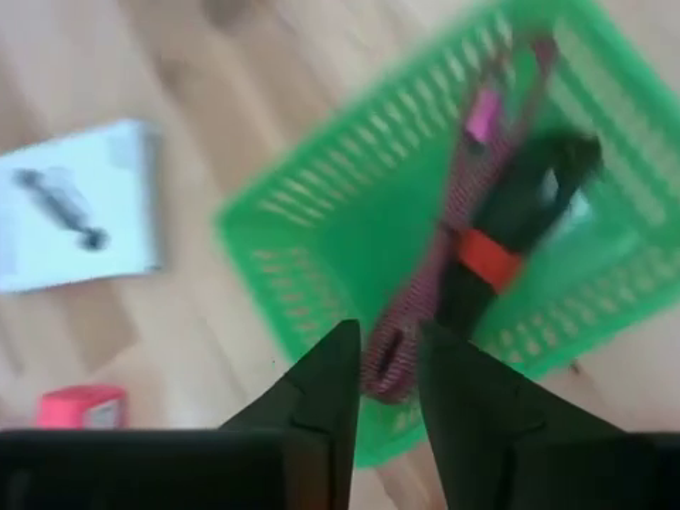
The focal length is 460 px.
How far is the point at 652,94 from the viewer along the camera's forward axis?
14.1 centimetres

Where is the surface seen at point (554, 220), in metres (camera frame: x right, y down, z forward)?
(0.084, -0.014, 0.178)

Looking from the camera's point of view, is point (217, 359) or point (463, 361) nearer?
point (463, 361)

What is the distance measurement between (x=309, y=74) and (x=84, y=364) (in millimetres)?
215

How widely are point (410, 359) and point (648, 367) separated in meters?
0.098

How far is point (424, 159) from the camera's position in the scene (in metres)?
0.212

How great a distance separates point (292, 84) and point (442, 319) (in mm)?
143

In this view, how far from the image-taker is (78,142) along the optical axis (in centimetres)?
26.4

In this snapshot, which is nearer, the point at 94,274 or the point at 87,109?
the point at 94,274

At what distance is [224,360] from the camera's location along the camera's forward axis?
0.808 feet

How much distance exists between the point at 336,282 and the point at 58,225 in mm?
171

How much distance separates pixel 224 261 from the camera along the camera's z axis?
24.8cm

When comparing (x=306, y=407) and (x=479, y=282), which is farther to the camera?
(x=479, y=282)

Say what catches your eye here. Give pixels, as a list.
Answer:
- dark red cable (435, 269)

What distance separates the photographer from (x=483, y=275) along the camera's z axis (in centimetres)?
17.9

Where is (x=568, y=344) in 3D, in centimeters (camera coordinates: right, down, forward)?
(7.2, 2.8, 14.2)

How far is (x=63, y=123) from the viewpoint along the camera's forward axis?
288 mm

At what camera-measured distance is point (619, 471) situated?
3.9cm
